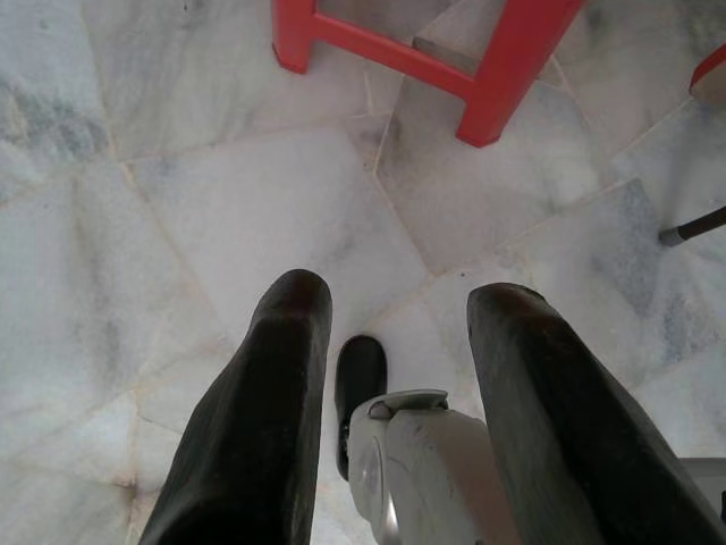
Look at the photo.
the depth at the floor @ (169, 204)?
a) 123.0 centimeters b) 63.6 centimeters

b

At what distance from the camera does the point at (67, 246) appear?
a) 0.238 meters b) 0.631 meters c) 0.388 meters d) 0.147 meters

b

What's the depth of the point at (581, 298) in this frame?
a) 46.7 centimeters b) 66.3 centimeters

b

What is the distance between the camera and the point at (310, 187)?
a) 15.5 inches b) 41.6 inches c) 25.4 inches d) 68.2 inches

c

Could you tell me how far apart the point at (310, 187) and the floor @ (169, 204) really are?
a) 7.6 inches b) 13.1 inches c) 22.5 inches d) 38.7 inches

a

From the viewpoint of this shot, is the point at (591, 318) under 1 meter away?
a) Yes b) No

a

